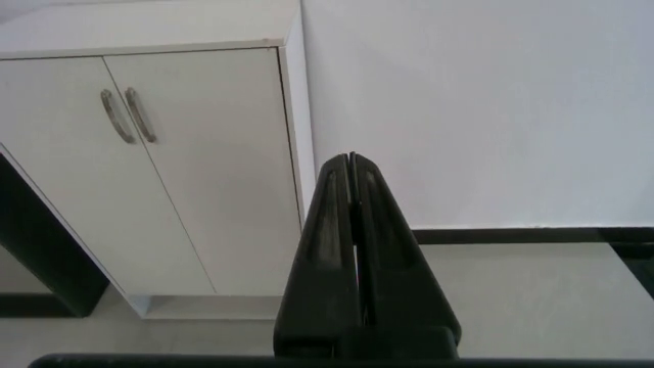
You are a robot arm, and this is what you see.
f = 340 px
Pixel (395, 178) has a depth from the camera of 101.0 cm.
